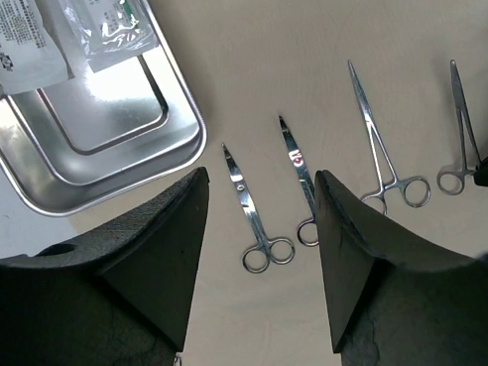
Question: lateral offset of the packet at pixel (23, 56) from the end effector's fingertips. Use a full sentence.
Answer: The arm's lateral step to align the jaws with the packet at pixel (23, 56) is 201 millimeters left.

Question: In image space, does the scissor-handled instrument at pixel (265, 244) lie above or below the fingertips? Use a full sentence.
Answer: The scissor-handled instrument at pixel (265, 244) appears below the fingertips in the photo.

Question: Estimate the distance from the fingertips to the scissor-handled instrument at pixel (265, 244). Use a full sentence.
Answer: From the fingertips, the distance to the scissor-handled instrument at pixel (265, 244) comes to 242 millimeters.

